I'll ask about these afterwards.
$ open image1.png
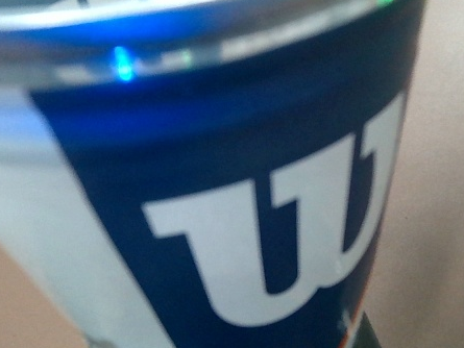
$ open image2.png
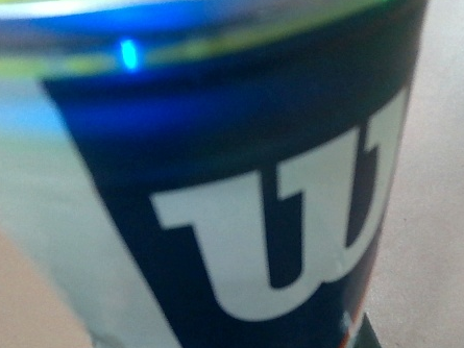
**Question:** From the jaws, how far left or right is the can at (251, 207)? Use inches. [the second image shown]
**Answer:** right: 0.3

